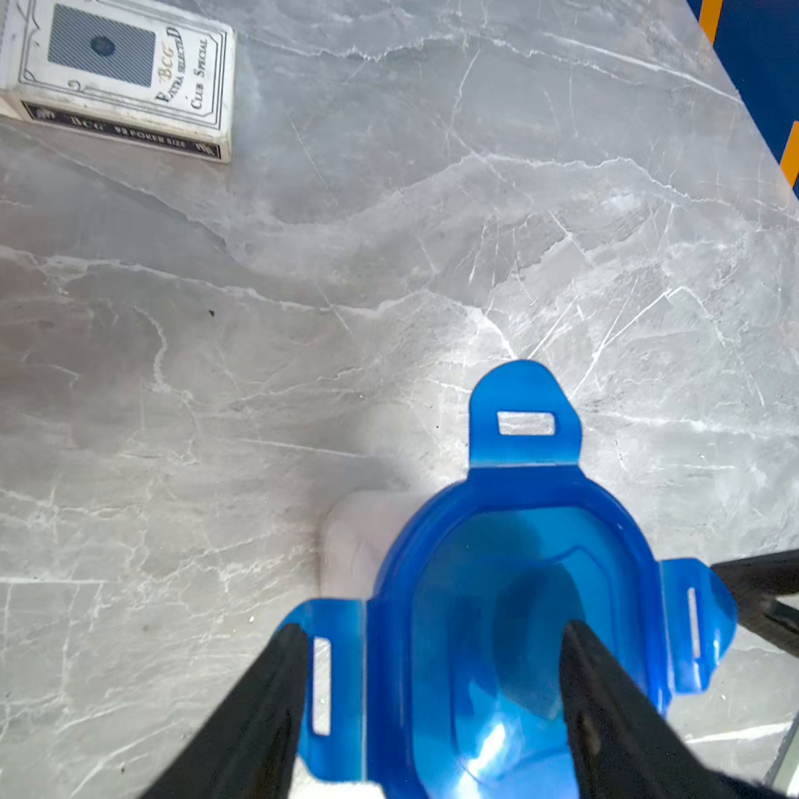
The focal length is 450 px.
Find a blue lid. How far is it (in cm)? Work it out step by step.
Location: (525, 553)
Edge pixels: (309, 768), (623, 508)
Apparent size = sqrt((623 - 309)^2 + (768 - 508)^2) = 408 px
Real size ≈ 8.9 cm
Depth = focal length * real size / apparent size = 450 * 8.9 / 408 = 9.8 cm
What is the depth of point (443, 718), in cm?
9.4
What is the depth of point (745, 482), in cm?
34.8
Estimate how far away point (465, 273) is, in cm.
28.5
